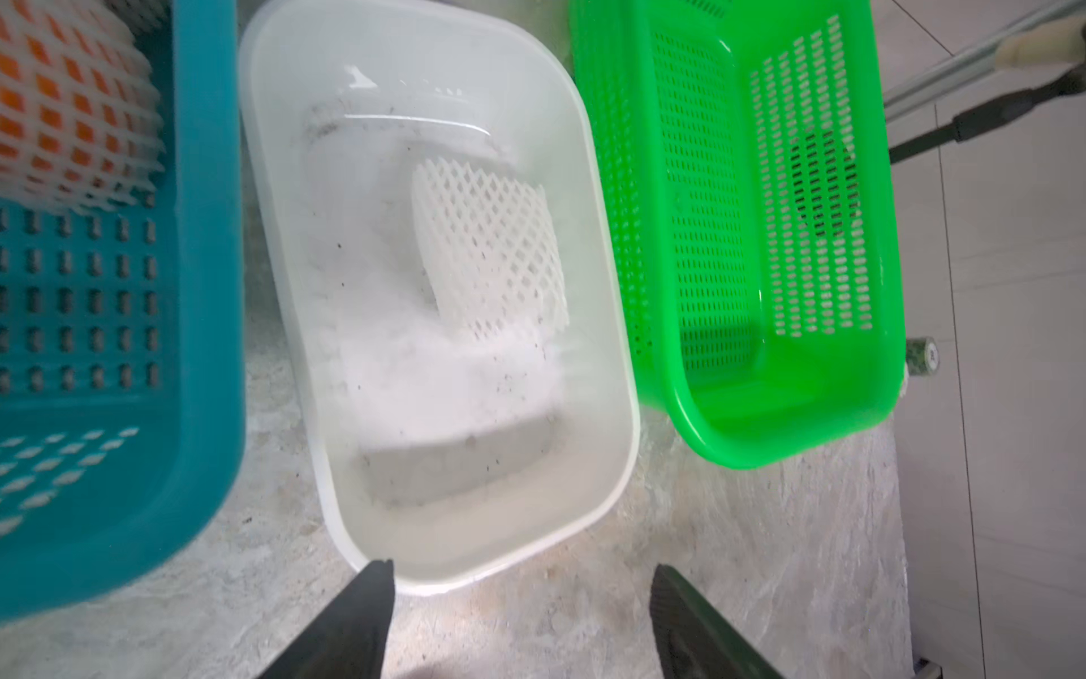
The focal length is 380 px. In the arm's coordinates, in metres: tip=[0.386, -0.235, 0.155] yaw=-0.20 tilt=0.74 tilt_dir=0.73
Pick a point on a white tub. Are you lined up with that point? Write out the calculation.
White tub: at (623, 412)
Spot straight below the gripper: (414, 476)
Gap right in the image ≈ 0.103 m
Gap up in the image ≈ 0.032 m
Image right, in the arm's axes = (cos(yaw), sin(yaw)) = (cos(-0.20), sin(-0.20)) = (0.980, -0.199)
Image up, in the arm's axes = (-sin(yaw), cos(yaw)) = (0.199, 0.980)
Move = gap right × image right + gap up × image up = 0.103 × (0.980, -0.199) + 0.032 × (0.199, 0.980) = (0.107, 0.011) m
Target = tip + move = (0.386, -0.235) + (0.107, 0.011) = (0.493, -0.224) m
Distance to move = √(0.107² + 0.011²) = 0.108 m
Lined up (within 0.02 m)? 0.108 ≥ 0.02, so no
